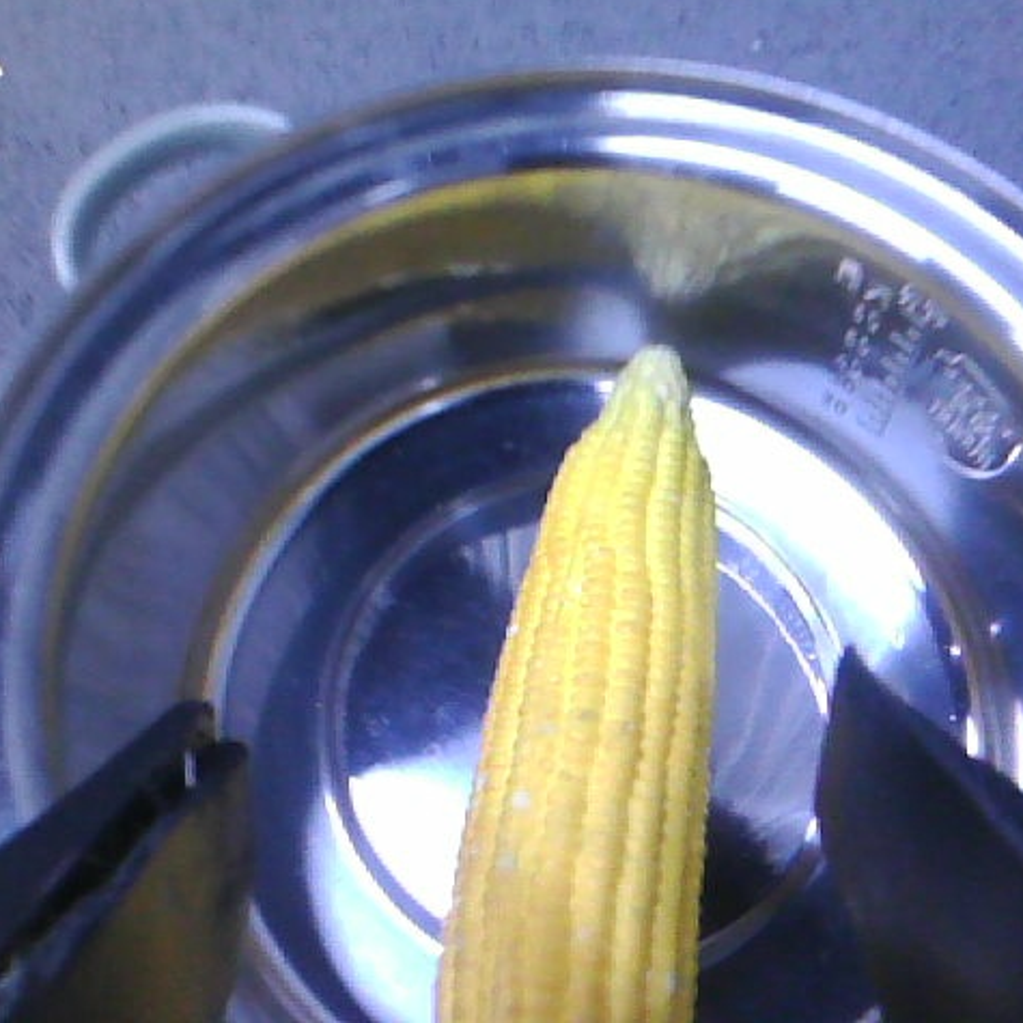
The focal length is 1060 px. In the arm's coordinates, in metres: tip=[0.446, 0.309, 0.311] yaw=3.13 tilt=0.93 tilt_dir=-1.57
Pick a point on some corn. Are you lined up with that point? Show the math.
Corn: pixel (571, 925)
Where the gripper would land if lowered straight down: (548, 930)
Gap right in the image ≈ 0.005 m
Gap up in the image ≈ 0.001 m
Image right, in the arm's axes = (cos(yaw), sin(yaw)) = (cos(3.13), sin(3.13)) = (-1.000, 0.012)
Image up, in the arm's axes = (-sin(yaw), cos(yaw)) = (-0.012, -1.000)
Move = gap right · image right + gap up · image up = 0.005 · (-1.000, 0.012) + 0.001 · (-0.012, -1.000) = (-0.005, -0.001) m
Target = tip + move = (0.446, 0.309) + (-0.005, -0.001) = (0.441, 0.308) m
Length of the move = √((-0.005)² + (-0.001)²) = 0.005 m
Lined up (within 0.02 m)? 0.005 < 0.02, so yes
